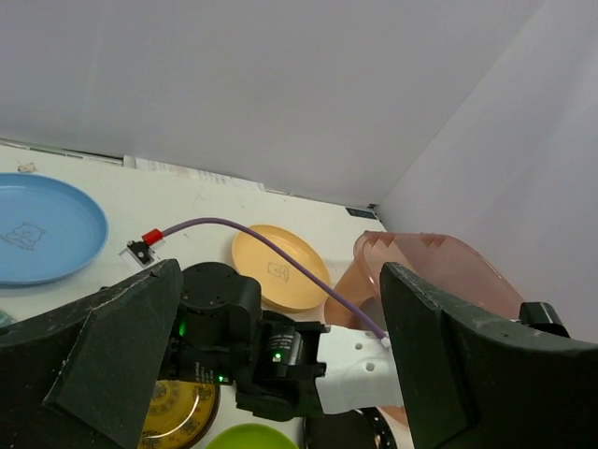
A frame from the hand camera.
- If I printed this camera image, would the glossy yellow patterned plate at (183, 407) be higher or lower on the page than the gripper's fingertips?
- lower
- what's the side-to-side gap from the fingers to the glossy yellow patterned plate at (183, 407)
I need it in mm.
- 122 millimetres left
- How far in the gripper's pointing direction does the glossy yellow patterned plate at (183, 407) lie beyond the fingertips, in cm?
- 2.5 centimetres
